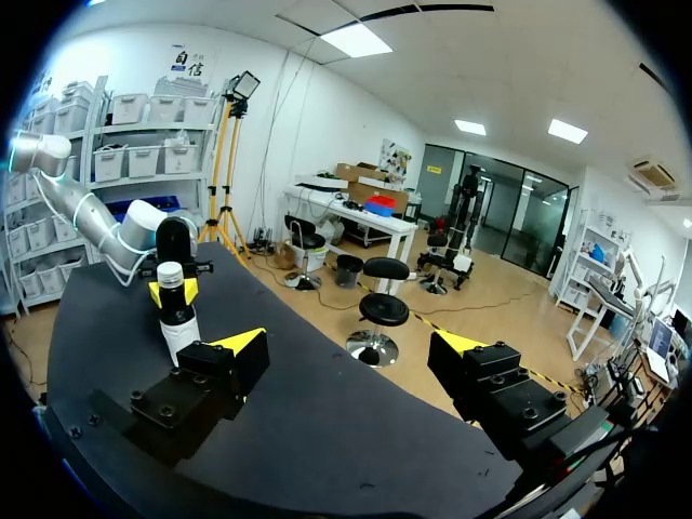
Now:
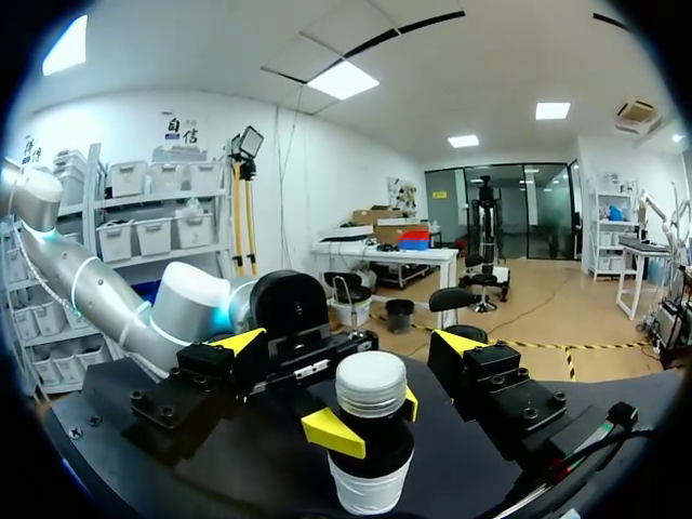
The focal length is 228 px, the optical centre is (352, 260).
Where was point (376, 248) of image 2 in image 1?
[342, 203]
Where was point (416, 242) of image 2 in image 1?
[381, 208]
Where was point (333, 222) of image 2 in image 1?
[314, 169]
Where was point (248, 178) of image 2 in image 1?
[238, 116]
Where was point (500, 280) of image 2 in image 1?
[457, 268]
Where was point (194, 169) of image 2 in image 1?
[189, 103]
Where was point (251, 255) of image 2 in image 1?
[226, 187]
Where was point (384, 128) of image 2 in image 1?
[392, 92]
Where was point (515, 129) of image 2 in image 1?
[525, 133]
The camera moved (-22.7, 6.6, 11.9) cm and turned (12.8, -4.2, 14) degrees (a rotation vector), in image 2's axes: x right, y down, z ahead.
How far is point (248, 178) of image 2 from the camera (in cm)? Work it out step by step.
Match in image 1: (238, 116)
Lens distortion: too large to triangulate
Depth ≈ 168.3 cm
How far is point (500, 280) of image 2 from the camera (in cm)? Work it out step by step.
Match in image 1: (457, 268)
Lens distortion: too large to triangulate
Depth ≈ 227.2 cm
